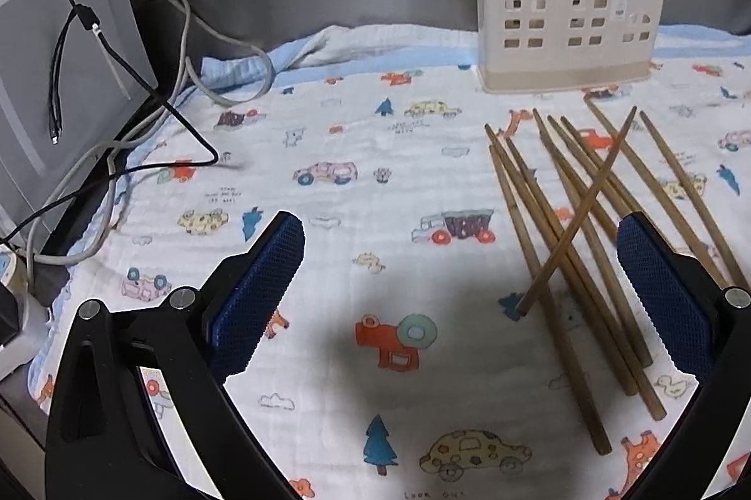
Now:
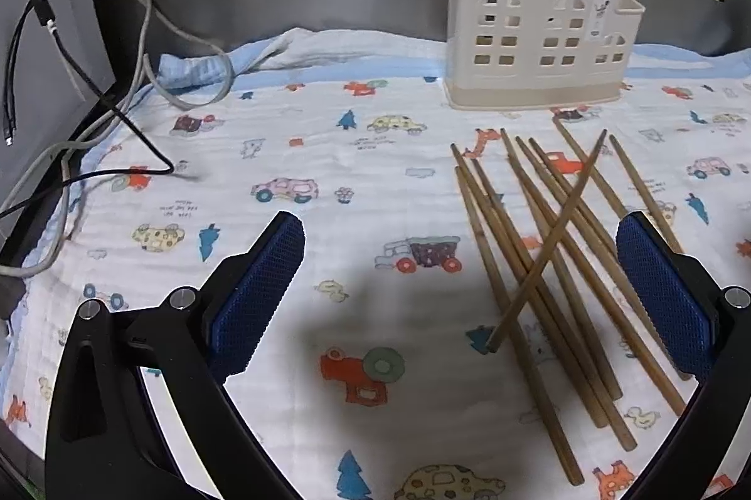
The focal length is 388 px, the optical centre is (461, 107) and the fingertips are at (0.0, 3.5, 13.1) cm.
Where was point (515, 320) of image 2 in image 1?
[545, 286]
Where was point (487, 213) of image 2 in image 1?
[520, 187]
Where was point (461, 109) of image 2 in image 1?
[494, 93]
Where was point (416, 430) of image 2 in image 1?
[446, 395]
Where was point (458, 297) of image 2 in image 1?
[491, 266]
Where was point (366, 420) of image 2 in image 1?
[397, 385]
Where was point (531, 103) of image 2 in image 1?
[562, 84]
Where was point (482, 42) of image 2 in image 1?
[510, 26]
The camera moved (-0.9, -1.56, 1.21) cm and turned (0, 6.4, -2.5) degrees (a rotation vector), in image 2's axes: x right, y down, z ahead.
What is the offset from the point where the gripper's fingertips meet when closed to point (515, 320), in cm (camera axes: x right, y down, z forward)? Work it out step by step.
In image 1: (545, 286)
Lens distortion: too large to triangulate
Depth by eye ≈ 19.6 cm
Right of the camera ≈ 3.1 cm
Down from the camera ≈ 12.2 cm
Offset = (right, down, depth) - fingertips = (3.1, 12.2, 19.6) - (0.0, 3.5, 13.1) = (3.1, 8.7, 6.5) cm
Would the fingertips close on that exact spot? no
